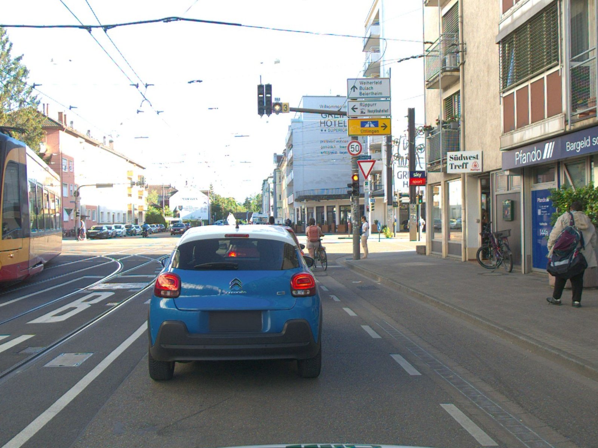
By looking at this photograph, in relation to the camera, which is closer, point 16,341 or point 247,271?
point 247,271

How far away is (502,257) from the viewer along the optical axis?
15.7 metres

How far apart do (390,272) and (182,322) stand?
37.8 ft

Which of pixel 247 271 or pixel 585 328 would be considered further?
pixel 585 328

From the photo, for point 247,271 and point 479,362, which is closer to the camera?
point 247,271

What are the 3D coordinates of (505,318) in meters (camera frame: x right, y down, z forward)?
(2.94, 1.29, 8.60)

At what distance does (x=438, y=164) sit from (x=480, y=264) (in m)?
3.89

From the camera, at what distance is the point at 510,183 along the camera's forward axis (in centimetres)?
1599

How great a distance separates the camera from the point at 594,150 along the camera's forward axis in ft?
36.2

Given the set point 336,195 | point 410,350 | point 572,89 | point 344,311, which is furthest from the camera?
point 336,195

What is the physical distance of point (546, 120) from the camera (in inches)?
494

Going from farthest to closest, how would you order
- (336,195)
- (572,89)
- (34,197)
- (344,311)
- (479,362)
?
(336,195) → (34,197) → (572,89) → (344,311) → (479,362)

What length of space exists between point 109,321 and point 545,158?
9.30 meters

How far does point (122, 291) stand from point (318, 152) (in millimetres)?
61737

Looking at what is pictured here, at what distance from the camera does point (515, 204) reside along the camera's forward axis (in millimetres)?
15656

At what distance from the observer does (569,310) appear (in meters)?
8.98

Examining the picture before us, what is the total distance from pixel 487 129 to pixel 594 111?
6.37 metres

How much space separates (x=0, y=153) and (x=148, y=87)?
631 cm

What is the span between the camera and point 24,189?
44.7 ft

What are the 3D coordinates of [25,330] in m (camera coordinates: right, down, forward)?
(-3.97, 1.47, 8.80)

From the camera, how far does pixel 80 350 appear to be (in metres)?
7.38

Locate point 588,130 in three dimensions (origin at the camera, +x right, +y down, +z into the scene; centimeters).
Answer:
(539, -167, 1122)

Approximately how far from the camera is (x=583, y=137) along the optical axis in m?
11.4
